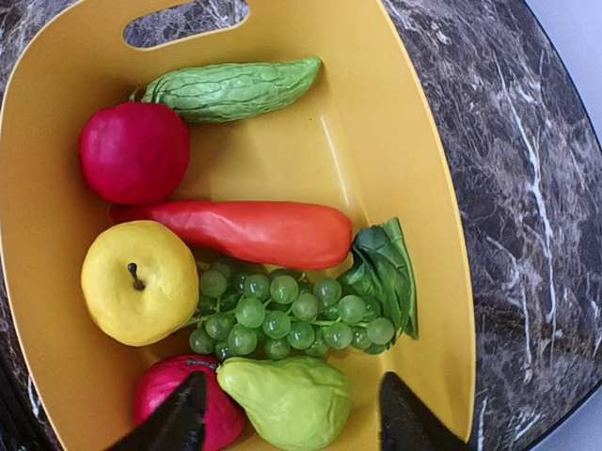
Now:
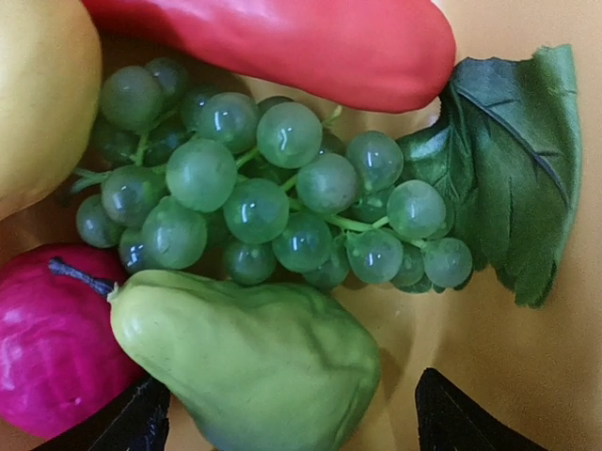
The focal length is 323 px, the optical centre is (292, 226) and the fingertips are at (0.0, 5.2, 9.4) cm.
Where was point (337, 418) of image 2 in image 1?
[325, 409]
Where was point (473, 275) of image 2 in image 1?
[397, 334]
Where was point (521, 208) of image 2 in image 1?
[400, 294]
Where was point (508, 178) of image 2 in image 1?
[391, 282]
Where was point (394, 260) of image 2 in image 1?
[345, 335]
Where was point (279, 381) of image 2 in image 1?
[293, 392]
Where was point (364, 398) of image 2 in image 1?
[339, 400]
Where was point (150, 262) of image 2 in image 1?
[233, 353]
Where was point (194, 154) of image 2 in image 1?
[246, 305]
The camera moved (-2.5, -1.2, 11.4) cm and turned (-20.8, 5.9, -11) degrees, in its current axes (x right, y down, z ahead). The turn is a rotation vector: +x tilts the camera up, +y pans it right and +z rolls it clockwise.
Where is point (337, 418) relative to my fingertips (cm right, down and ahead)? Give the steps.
Match in image 1: (325, 409)
Lens distortion: too large to triangulate
Estimated depth ≈ 7.8 cm
Right of the camera ≈ 1.3 cm
Down from the camera ≈ 5.4 cm
Offset = (right, down, depth) - fingertips = (1.3, 5.4, 7.8) - (0.0, 5.2, 9.4) = (1.3, 0.2, -1.6) cm
Between the fingers? yes
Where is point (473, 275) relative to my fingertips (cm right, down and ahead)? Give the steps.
Match in image 1: (397, 334)
Lens distortion: too large to triangulate
Estimated depth ≈ 10.3 cm
Right of the camera ≈ 6.5 cm
Down from the camera ≈ 1.8 cm
Offset = (right, down, depth) - fingertips = (6.5, 1.8, 10.3) - (0.0, 5.2, 9.4) = (6.5, -3.4, 0.9) cm
Between the fingers? no
